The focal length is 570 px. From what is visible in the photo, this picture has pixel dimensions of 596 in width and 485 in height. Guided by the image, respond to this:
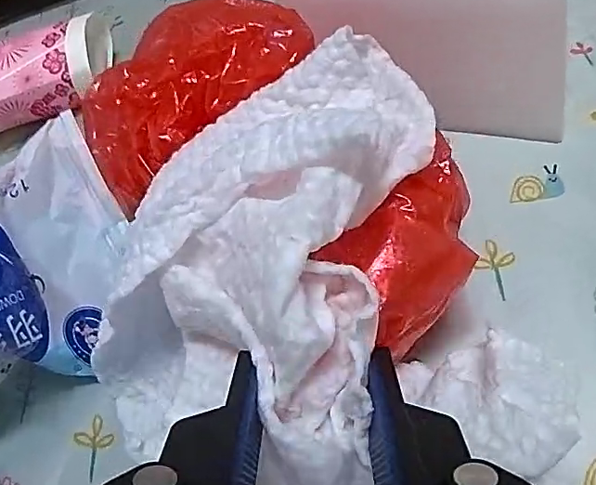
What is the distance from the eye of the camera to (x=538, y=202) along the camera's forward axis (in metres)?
0.18

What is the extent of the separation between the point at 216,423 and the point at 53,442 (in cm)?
10.6

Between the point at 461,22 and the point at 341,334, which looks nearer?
the point at 341,334

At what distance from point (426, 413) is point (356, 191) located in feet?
0.16

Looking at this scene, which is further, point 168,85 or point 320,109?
point 168,85

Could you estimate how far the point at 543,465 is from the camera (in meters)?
0.12

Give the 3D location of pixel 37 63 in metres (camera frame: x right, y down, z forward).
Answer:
(-0.138, -0.093, 0.272)

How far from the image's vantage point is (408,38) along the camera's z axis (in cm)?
18.1

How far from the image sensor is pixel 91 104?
16.7 cm

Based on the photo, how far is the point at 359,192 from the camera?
0.12 meters

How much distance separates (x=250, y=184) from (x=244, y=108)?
2.3 cm

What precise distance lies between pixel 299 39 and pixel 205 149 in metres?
0.04

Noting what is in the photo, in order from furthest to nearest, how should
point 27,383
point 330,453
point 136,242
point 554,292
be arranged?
1. point 27,383
2. point 554,292
3. point 136,242
4. point 330,453

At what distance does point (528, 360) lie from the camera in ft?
0.41

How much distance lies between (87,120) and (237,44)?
0.06 meters

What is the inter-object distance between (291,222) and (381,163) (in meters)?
0.02

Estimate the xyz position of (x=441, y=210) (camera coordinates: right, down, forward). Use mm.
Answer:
(33, -7, 132)

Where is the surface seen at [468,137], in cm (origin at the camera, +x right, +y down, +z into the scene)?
(6.2, -3.8, 20.2)

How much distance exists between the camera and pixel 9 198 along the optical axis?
162 millimetres

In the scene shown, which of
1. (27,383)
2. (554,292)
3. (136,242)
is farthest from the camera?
(27,383)

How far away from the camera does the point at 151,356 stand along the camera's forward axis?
5.48 inches

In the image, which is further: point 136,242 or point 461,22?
point 461,22

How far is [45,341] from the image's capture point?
0.16 metres
